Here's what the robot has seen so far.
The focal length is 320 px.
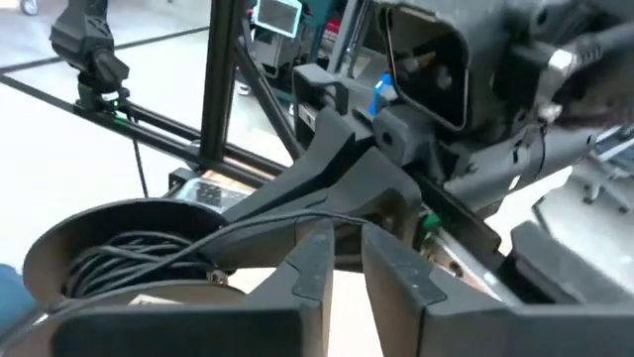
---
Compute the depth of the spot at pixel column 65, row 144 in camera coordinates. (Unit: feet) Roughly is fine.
5 feet.
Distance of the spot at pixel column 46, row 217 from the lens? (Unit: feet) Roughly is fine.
4 feet.
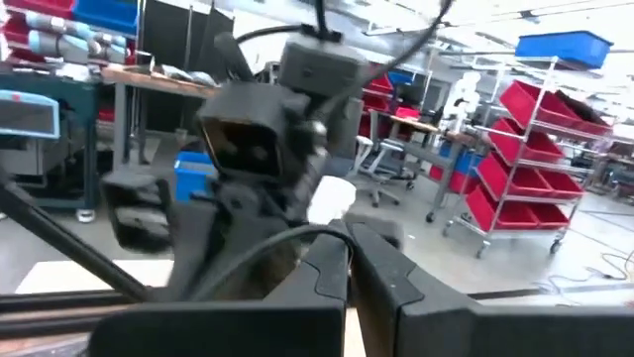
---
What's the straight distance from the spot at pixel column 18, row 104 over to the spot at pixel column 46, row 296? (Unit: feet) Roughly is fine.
6 feet.
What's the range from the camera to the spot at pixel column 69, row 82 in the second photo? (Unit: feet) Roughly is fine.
6 feet.
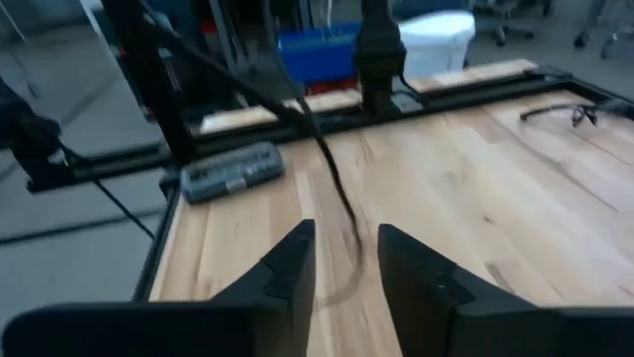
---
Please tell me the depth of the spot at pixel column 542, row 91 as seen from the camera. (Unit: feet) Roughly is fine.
2 feet.
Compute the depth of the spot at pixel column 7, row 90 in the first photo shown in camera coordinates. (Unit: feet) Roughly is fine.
6 feet.
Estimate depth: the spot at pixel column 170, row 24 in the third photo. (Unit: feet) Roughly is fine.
7 feet.
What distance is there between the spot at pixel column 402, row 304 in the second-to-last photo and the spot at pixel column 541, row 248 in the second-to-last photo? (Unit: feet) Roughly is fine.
14 feet.
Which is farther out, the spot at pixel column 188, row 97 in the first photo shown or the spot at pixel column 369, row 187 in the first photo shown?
The spot at pixel column 188, row 97 in the first photo shown.
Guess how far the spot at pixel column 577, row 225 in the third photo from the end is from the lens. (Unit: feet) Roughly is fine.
8 feet.
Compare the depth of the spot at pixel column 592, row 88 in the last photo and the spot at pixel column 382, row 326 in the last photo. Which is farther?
The spot at pixel column 592, row 88 in the last photo.
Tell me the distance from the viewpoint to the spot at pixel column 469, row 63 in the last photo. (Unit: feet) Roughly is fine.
9 feet.
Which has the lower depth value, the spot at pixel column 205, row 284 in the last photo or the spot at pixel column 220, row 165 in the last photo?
The spot at pixel column 205, row 284 in the last photo.
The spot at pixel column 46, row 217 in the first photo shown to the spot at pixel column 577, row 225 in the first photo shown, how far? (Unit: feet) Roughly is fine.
11 feet.
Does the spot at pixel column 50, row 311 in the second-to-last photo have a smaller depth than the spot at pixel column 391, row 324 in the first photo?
No.
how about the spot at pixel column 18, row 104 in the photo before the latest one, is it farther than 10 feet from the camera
No.
